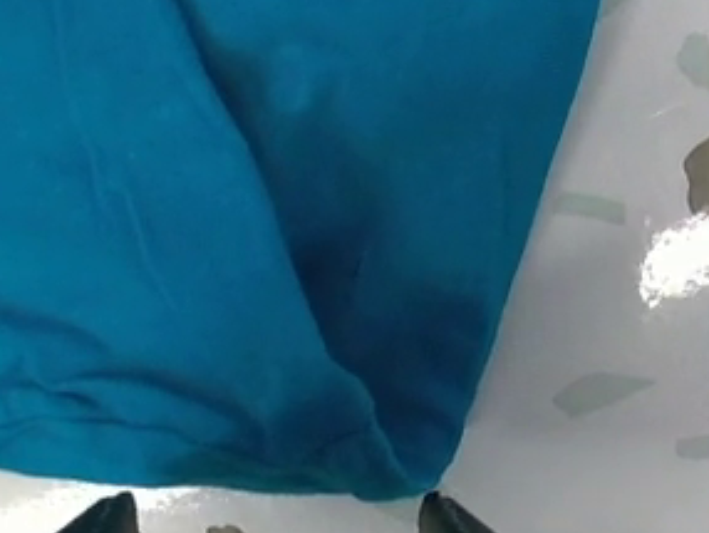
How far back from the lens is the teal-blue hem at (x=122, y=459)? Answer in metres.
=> 0.169
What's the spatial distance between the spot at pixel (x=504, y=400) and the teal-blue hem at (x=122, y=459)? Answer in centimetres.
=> 6.8
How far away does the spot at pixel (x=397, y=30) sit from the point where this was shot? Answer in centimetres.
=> 15.1
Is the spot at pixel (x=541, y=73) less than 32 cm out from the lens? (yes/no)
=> Yes.
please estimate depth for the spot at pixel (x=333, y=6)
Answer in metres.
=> 0.151
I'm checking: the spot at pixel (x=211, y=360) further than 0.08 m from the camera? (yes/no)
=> Yes.
